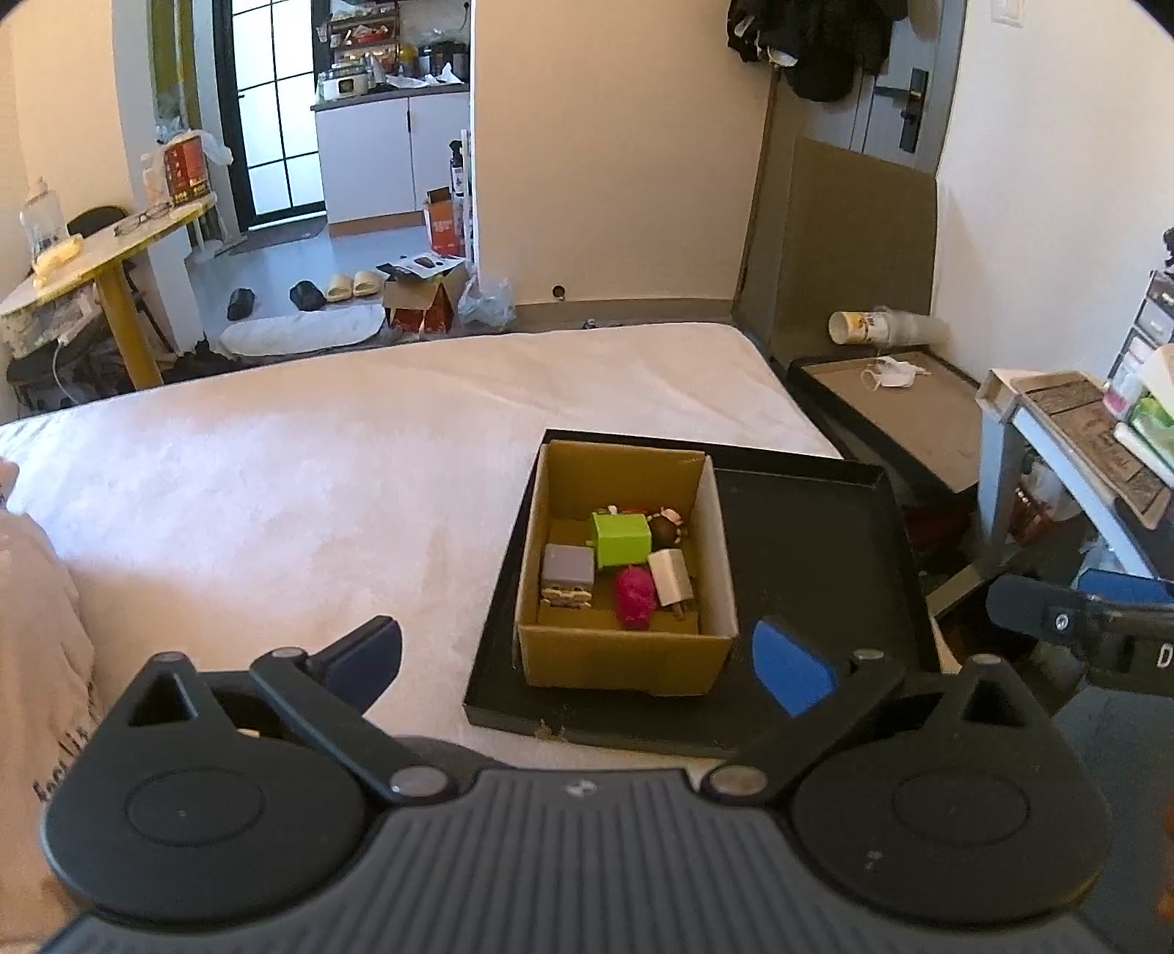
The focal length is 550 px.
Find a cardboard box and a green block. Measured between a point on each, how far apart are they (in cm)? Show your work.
Cardboard box: pixel (624, 654), depth ≈ 36.8 cm
Green block: pixel (622, 540), depth ≈ 47.0 cm
Gap across the image ≈ 7.1 cm
Depth gap = 47.0 − 36.8 = 10.2 cm
Distance = √(gap across the image² + depth gap²) = √(7.1² + 10.2²) = 12.4 cm
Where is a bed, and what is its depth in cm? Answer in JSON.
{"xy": [294, 478], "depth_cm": 59.4}
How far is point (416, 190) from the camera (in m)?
2.408
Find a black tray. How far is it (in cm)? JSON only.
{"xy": [808, 529], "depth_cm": 55.9}
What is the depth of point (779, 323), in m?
0.911
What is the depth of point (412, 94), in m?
2.030
